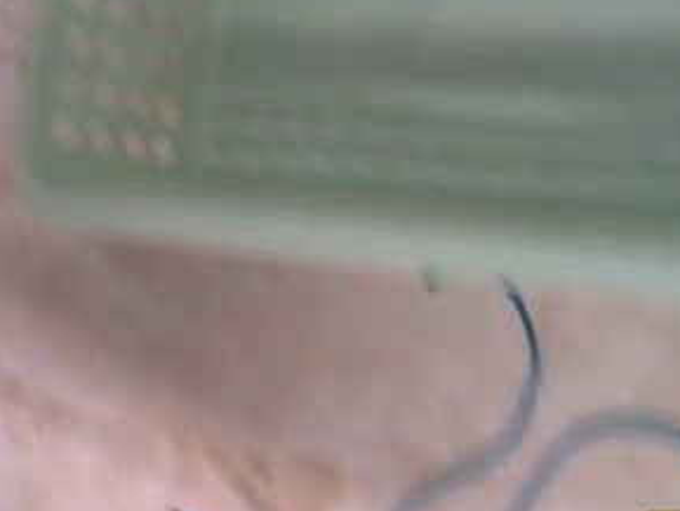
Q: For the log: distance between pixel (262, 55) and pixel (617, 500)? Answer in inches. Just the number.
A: 7.5
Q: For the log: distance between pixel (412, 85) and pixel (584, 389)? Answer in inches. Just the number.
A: 4.4
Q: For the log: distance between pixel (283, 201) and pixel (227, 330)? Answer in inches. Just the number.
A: 2.1
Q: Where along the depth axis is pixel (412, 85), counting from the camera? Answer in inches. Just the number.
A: 12.1
